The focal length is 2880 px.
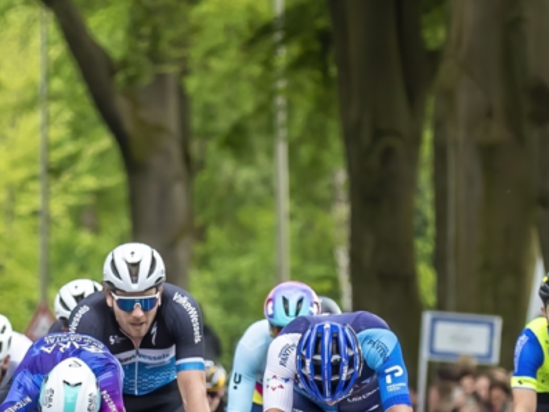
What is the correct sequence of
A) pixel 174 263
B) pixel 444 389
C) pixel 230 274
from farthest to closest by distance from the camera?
pixel 230 274, pixel 174 263, pixel 444 389

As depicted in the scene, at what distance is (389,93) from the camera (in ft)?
115

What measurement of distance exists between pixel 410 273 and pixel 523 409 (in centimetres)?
2165

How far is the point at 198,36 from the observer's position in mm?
41818

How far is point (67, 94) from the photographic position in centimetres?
5585

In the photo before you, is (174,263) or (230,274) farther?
(230,274)

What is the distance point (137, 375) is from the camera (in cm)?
1310

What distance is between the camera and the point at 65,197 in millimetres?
72660

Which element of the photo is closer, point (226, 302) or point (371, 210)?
point (371, 210)

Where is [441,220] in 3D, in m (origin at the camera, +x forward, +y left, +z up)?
(36.37, -2.10, -0.18)

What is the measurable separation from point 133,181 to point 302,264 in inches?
1040

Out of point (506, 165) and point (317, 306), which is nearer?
point (317, 306)

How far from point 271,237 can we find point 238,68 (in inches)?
1073

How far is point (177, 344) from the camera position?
42.4 ft

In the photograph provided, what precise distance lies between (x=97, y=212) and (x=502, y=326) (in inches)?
1812

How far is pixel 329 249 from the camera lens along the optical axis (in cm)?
6840

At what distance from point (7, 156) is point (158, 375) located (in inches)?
2390

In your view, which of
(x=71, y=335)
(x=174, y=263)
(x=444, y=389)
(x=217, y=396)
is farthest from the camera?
(x=174, y=263)

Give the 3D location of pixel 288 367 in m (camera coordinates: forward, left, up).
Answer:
(12.73, -0.06, -0.71)

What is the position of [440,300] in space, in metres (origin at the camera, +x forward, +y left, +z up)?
(36.12, -2.07, -1.18)

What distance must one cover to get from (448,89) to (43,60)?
112 feet

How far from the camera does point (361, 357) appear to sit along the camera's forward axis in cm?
1249

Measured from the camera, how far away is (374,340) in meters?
12.6
